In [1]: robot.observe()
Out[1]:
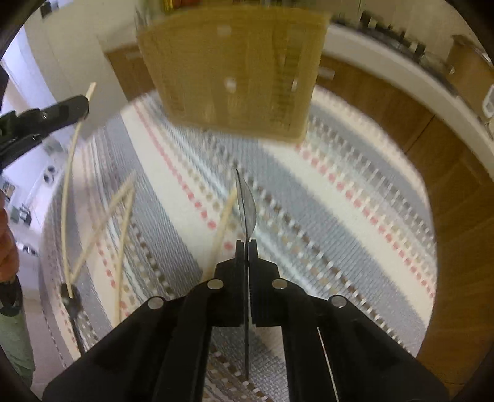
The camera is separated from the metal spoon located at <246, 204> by 0.178 m.
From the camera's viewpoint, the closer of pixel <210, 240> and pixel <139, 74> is pixel <210, 240>.
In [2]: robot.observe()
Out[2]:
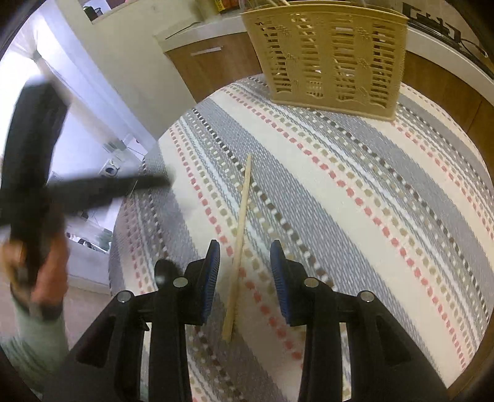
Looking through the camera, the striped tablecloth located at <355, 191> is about 0.162 m away.
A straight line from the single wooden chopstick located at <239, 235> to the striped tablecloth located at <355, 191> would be 0.120 m long.
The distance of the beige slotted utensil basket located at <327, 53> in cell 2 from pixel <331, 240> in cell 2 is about 0.196 m.
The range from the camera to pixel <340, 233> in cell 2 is 0.152 m.
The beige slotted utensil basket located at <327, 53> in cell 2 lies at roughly 0.145 m from the camera.
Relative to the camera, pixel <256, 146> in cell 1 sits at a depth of 0.209 m.
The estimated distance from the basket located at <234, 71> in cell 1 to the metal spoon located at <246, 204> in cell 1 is 0.124 m.
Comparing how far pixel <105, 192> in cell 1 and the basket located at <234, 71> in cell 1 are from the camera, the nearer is the basket located at <234, 71> in cell 1.
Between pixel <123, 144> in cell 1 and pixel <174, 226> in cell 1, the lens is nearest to pixel <174, 226> in cell 1.
